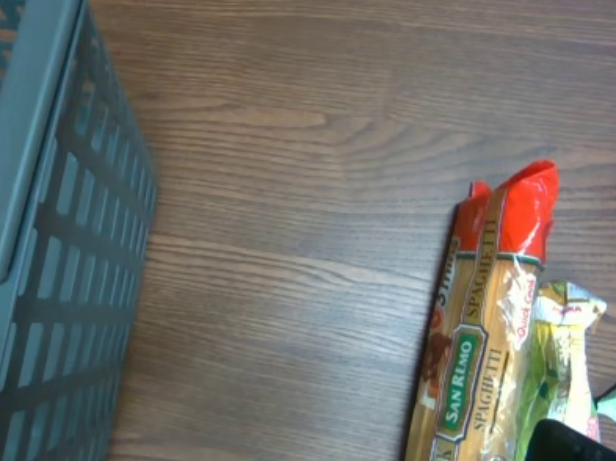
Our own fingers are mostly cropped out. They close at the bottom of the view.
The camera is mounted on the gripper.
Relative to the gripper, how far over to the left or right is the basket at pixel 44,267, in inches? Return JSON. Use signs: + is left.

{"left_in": 3}

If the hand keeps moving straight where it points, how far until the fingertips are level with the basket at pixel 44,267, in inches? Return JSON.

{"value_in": 5}

